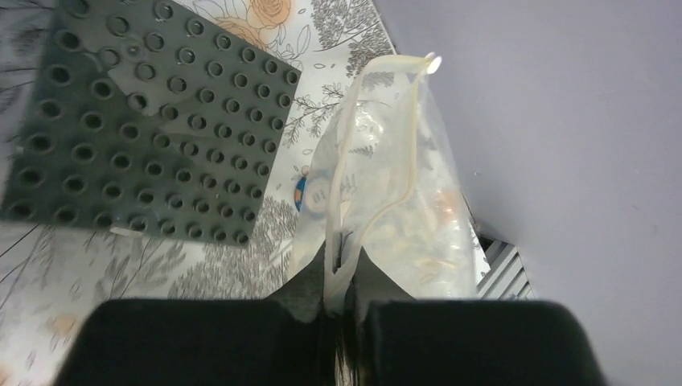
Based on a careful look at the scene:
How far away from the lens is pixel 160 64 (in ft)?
0.599

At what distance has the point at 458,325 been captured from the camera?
0.106ft

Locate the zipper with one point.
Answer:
[336,193]

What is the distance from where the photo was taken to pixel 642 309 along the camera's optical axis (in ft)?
1.135

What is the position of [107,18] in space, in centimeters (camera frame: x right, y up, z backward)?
(-11.3, 8.5, -16.4)

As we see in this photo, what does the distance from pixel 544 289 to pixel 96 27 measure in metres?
0.514

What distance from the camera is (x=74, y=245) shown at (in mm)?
195

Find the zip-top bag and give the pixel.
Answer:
(386, 201)

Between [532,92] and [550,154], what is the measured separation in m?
0.061

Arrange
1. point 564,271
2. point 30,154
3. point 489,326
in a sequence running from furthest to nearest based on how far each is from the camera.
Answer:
point 564,271 → point 30,154 → point 489,326

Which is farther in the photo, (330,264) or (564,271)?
(564,271)

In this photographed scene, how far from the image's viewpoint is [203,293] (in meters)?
0.239

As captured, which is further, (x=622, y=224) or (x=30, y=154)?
(x=622, y=224)

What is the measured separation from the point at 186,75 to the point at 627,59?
10.05 inches

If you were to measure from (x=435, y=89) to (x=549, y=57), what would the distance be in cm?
10.8

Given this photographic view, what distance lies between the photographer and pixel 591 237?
0.326 m

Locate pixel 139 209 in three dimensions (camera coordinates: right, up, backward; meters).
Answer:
(-0.114, -0.007, -0.192)

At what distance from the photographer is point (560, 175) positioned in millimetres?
299

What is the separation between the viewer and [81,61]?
0.162 meters
